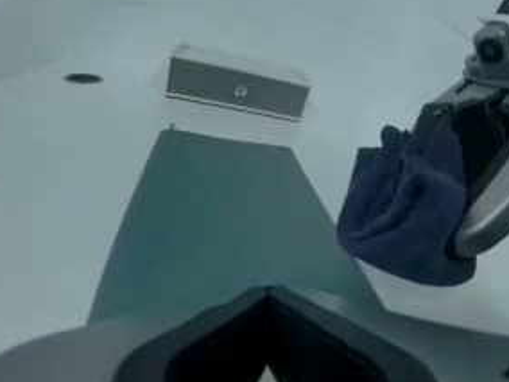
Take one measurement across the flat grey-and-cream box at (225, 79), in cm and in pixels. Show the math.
Real size ≈ 23.8 cm
Opposite edges: (169, 69), (306, 95)
Apparent size = √((306 - 169)² + (95 - 69)²) = 139 px
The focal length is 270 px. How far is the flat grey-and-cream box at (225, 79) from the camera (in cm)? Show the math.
Depth = focal length · real size / apparent size = 270 · 23.8 / 139 = 46.2 cm
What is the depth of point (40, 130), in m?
0.238
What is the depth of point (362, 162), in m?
0.150
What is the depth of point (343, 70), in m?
0.625
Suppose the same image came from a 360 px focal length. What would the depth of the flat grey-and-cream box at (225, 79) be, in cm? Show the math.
Depth = focal length · real size / apparent size = 360 · 23.8 / 139 = 61.6 cm
